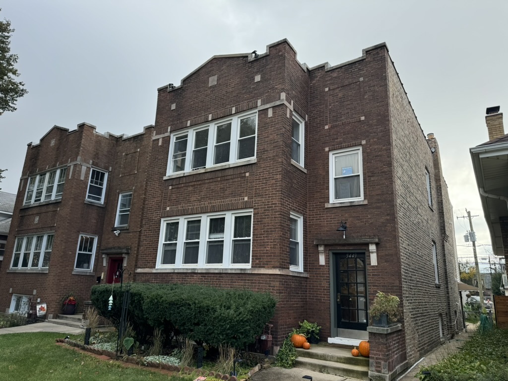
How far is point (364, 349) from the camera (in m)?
8.016
